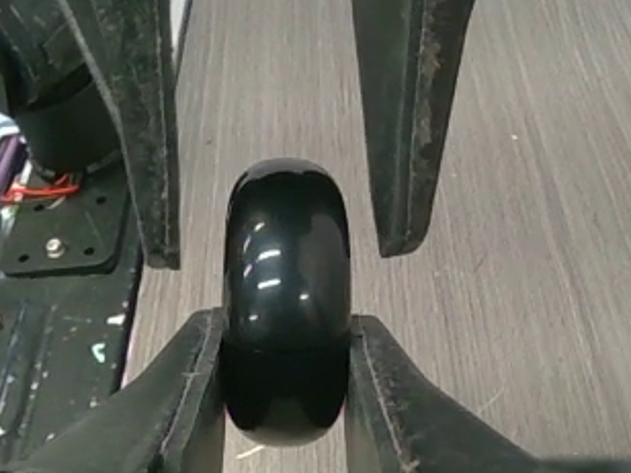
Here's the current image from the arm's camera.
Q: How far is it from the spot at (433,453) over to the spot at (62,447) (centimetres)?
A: 3.9 cm
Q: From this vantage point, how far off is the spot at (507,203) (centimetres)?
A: 43.8 cm
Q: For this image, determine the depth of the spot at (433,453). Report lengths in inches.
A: 3.3 in
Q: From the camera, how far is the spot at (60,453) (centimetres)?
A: 8.3 cm
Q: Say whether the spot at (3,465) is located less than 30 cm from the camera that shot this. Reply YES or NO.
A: NO
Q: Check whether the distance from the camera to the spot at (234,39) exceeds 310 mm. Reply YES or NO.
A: YES
